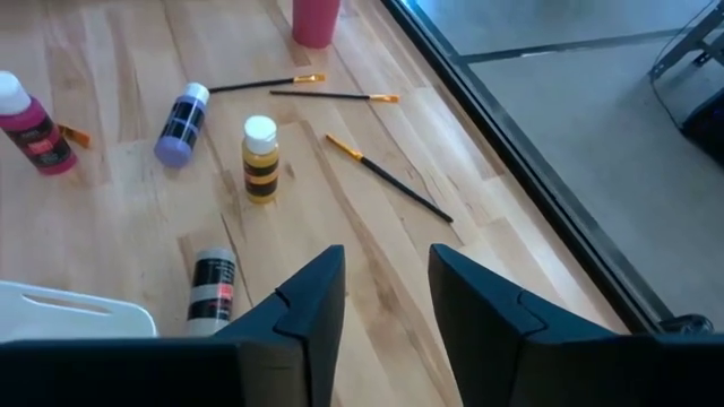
Query: If the two objects switched spots, which would shift left in the camera's view, the dark-handled paintbrush at [378, 97] or the yellow bottle at [260, 147]?
Result: The dark-handled paintbrush
Query: The arm sets a ruler down so it separates the dark-handled paintbrush at [378, 97] from the yellow bottle at [260, 147]. Which side of the ruler is the yellow bottle at [260, 147] on in the image, right or left?
Result: Left
Query: A rope from the camera is just long enough to reach the dark-handled paintbrush at [378, 97]. Would it reach the yellow bottle at [260, 147] too?
Result: Yes
